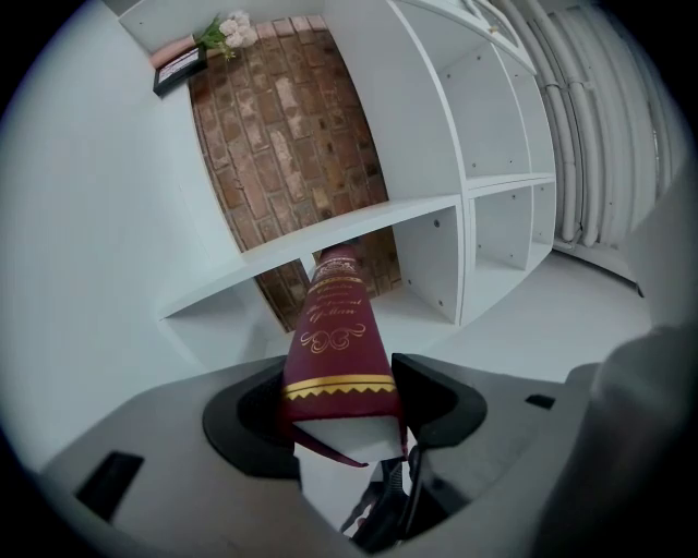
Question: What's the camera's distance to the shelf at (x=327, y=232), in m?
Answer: Roughly 0.189 meters.

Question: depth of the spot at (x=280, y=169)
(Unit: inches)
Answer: Roughly 14.8 inches.

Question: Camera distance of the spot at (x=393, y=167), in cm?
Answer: Roughly 33.8 centimeters.

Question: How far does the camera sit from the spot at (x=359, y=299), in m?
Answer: Roughly 0.100 meters.

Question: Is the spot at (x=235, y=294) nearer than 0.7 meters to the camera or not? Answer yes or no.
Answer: Yes.

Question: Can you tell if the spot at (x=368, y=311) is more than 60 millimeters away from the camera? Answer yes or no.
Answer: Yes.

